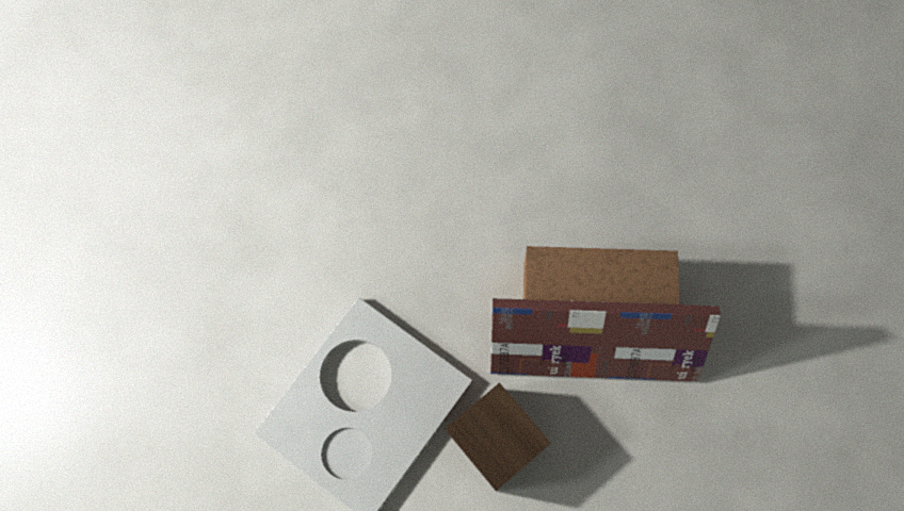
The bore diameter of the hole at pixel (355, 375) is 48 mm.
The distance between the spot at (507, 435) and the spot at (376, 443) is 89 mm.
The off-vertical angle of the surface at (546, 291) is 90°.
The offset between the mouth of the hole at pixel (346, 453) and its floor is 3 mm.
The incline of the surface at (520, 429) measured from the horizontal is 0°.
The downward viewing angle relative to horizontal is 75°.
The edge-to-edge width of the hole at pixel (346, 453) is 33 mm.
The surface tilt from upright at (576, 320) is 26°.
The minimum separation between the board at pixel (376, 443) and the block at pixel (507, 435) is 6 mm.
